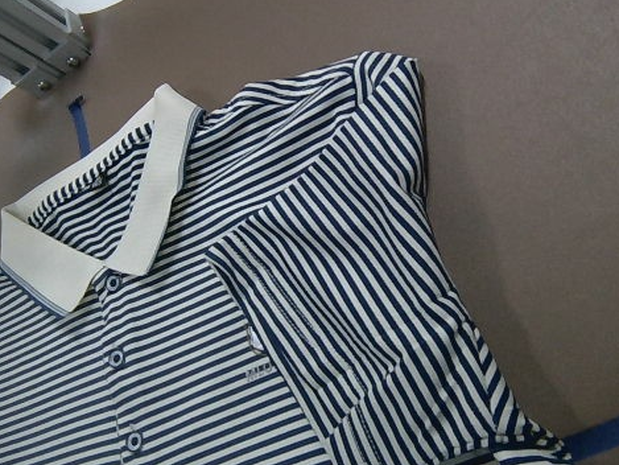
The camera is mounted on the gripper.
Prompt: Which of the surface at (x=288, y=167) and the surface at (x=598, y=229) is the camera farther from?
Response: surface at (x=288, y=167)

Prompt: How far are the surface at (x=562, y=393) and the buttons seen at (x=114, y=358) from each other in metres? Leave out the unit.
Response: 0.254

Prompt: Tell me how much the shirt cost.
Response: I can't tell the shirt's price from the photo.

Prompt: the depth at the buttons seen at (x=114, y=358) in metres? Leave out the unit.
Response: 0.370

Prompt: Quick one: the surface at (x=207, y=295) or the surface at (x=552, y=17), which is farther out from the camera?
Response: surface at (x=207, y=295)

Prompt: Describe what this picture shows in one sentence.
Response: A navy and cream striped polo shirt with a cream collar lies on a brown surface, with bits of blue tape nearby and a metal frame piece in the top left corner.

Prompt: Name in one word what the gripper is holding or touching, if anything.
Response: Nothing

